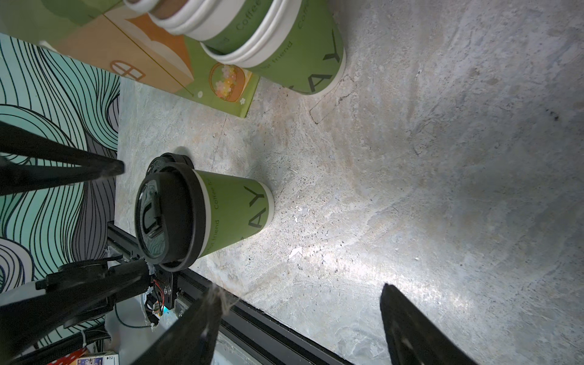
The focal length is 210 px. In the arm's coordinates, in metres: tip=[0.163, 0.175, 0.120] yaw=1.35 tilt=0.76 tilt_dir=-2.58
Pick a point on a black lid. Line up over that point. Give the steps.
Black lid: at (169, 221)
Spot straight below the gripper: (369, 243)
Error right in the image ~ -0.113 m
Error up in the image ~ 0.025 m
Image right, in the arm's axes = (cos(yaw), sin(yaw)) = (cos(1.35), sin(1.35)) = (0.219, 0.976)
Image up, in the arm's axes = (-sin(yaw), cos(yaw)) = (-0.976, 0.219)
Move = error right * image right + error up * image up = -0.113 * (0.219, 0.976) + 0.025 * (-0.976, 0.219) = (-0.049, -0.105) m
New position = tip + move = (0.163, 0.175) + (-0.049, -0.105) = (0.114, 0.070) m
Distance to move = sqrt((-0.049)**2 + (-0.105)**2) = 0.116 m
Lined up already (within 0.02 m)? 0.116 >= 0.02, so no
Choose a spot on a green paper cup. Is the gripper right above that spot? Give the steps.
Green paper cup: at (293, 51)
Spot straight below the gripper: (369, 243)
Error right in the image ~ -0.027 m
Error up in the image ~ 0.137 m
Image right, in the arm's axes = (cos(yaw), sin(yaw)) = (cos(1.35), sin(1.35)) = (0.219, 0.976)
Image up, in the arm's axes = (-sin(yaw), cos(yaw)) = (-0.976, 0.219)
Move = error right * image right + error up * image up = -0.027 * (0.219, 0.976) + 0.137 * (-0.976, 0.219) = (-0.140, 0.004) m
New position = tip + move = (0.163, 0.175) + (-0.140, 0.004) = (0.023, 0.179) m
Distance to move = sqrt((-0.140)**2 + 0.004**2) = 0.140 m
Lined up (within 0.02 m)? 0.140 >= 0.02, so no
